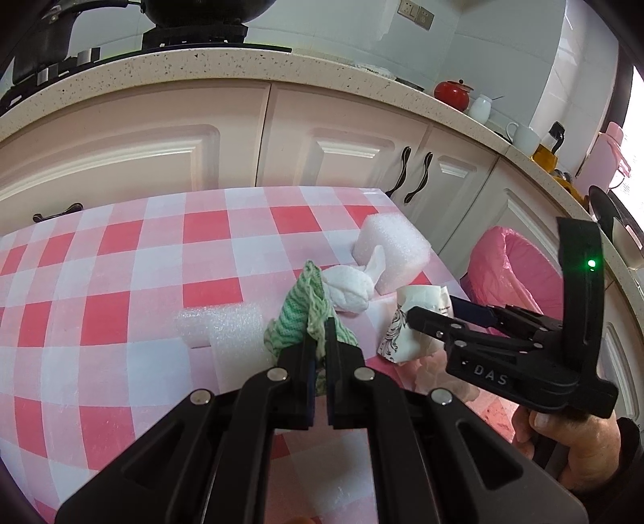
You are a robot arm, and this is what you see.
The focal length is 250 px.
Operator: Tell me how much more distant the spot at pixel [384, 129] is than the spot at pixel [310, 450].
Robot: Approx. 21.6 centimetres.
Operator: checking depth order, the spot at pixel [481, 102] or the spot at pixel [182, 188] nearer the camera?
Robot: The spot at pixel [182, 188].
Operator: Compute the norm of the vector from the spot at pixel [453, 138] to the spot at pixel [310, 450].
Robot: Approx. 55.8 centimetres.
Operator: Which has the lower depth value, the spot at pixel [228, 165] or the spot at pixel [502, 154]?
Robot: The spot at pixel [228, 165].
Operator: What depth does the camera see the spot at pixel [453, 138] at?
Robot: Approx. 41.4 centimetres.
